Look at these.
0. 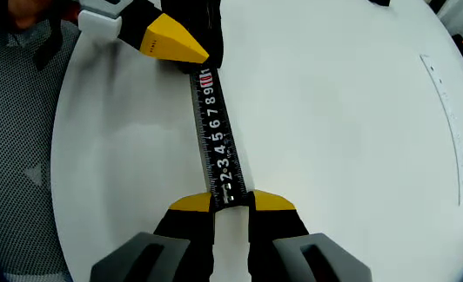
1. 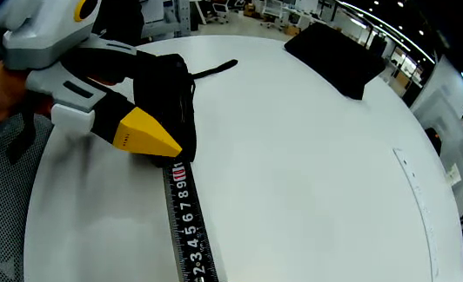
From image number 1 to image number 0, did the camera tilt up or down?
down
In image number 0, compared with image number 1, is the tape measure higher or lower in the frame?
higher
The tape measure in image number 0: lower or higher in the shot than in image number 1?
higher
